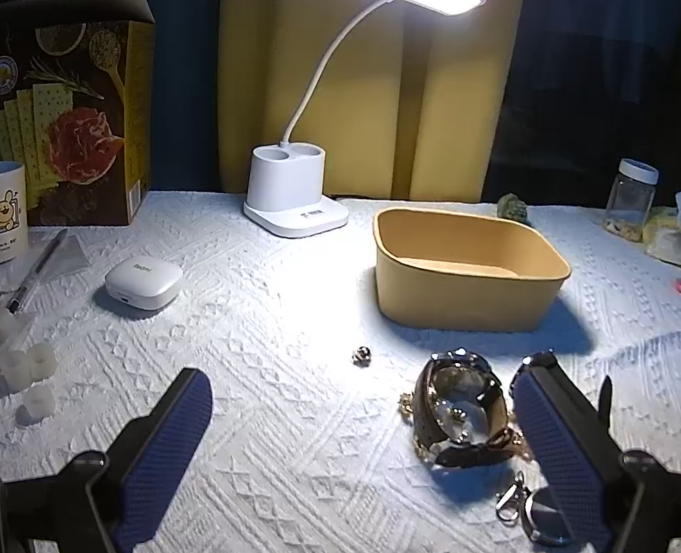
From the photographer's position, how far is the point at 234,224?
1.466 ft

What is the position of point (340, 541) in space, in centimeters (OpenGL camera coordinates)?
(-0.1, -12.5, -17.3)

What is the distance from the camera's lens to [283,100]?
1.529 feet

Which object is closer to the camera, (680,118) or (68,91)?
(68,91)

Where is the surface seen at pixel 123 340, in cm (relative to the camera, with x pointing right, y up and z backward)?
(-15.3, -4.6, -27.1)

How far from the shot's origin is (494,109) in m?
0.499

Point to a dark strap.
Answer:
(460, 411)

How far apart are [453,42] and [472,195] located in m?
0.222

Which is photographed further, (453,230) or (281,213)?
(281,213)

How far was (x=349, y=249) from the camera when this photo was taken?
0.430 metres

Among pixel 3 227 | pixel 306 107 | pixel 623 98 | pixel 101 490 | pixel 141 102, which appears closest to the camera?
pixel 101 490

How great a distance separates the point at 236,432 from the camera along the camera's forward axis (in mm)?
223

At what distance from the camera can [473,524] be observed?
18.4 centimetres

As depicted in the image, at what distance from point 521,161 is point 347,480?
1.992ft

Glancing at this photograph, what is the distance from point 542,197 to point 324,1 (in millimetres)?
486

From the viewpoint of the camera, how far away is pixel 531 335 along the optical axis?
329 mm

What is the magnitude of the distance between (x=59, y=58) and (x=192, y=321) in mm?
289

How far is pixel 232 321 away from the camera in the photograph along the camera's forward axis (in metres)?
0.308
